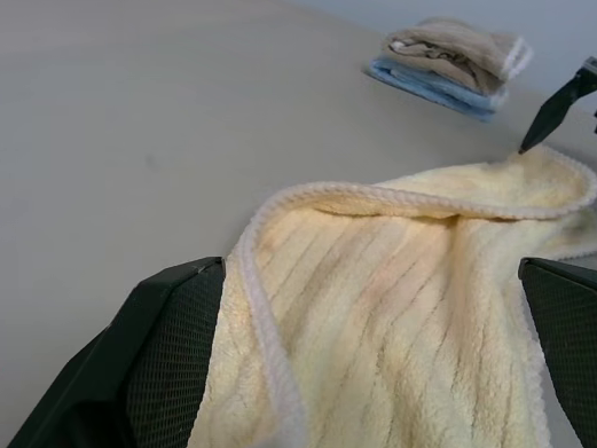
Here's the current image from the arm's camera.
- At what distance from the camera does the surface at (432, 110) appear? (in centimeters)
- 48.8 centimeters
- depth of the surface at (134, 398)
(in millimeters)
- 62 millimeters
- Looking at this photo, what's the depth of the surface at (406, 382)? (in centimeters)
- 17.1 centimeters
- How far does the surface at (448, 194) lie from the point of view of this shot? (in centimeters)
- 30.2 centimeters
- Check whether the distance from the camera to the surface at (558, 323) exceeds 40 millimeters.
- yes
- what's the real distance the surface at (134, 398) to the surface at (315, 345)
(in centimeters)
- 12.8 centimeters
